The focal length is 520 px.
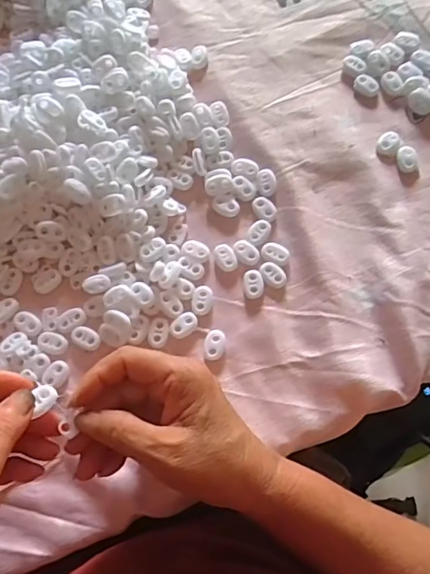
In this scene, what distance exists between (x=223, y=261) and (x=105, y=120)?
0.482 feet

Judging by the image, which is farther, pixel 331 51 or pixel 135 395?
pixel 331 51

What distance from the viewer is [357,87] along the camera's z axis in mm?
449

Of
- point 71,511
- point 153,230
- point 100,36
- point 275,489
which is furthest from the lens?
point 100,36

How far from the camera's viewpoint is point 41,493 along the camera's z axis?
347mm

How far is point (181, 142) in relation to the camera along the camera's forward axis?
0.436 metres

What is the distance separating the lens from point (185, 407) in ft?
0.982

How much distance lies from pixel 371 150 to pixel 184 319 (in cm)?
20.6

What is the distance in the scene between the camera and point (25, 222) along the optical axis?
402mm

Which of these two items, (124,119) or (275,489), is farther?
(124,119)

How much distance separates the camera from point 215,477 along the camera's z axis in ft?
0.954

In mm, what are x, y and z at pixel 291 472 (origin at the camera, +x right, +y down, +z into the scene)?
(47, 114, 311)

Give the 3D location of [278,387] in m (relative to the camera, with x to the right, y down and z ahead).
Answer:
(0.046, 0.072, 0.369)

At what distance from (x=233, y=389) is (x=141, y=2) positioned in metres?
0.357

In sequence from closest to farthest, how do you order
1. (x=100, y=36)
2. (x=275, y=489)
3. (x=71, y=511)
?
(x=275, y=489) < (x=71, y=511) < (x=100, y=36)

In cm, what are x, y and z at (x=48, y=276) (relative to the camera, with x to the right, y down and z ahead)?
(-12.8, -0.8, 40.0)

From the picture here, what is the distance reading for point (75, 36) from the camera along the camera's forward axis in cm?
45.2

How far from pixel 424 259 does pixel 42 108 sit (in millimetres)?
312

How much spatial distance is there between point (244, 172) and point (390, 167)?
0.118 meters

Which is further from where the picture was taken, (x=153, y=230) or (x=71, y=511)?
(x=153, y=230)

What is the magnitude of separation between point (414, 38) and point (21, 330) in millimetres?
406

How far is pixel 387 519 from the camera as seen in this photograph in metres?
0.317

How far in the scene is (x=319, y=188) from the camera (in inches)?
16.56
